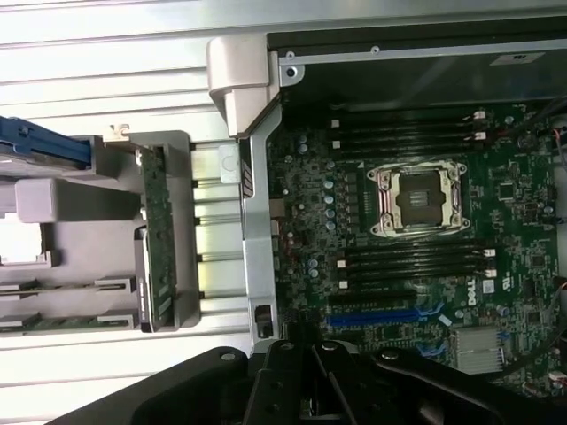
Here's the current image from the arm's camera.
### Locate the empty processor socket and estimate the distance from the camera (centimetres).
(x=418, y=199), 35.2 centimeters

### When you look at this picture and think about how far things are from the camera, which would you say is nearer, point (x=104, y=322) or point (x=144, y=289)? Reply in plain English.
From the camera's viewpoint, the closer of point (x=104, y=322) and point (x=144, y=289) is point (x=144, y=289).

